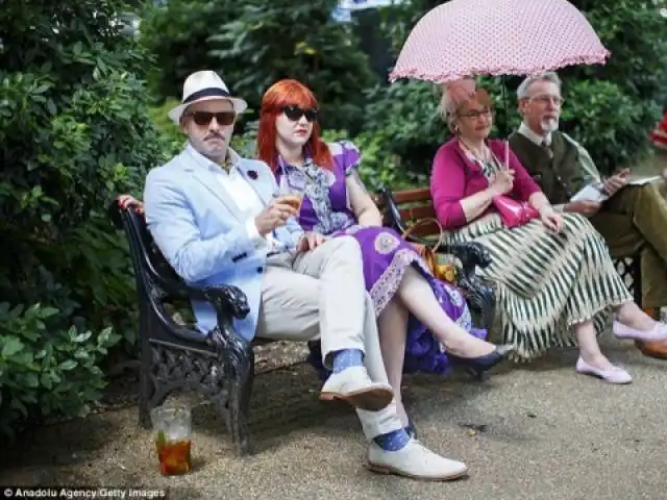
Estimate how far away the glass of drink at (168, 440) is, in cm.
394.9
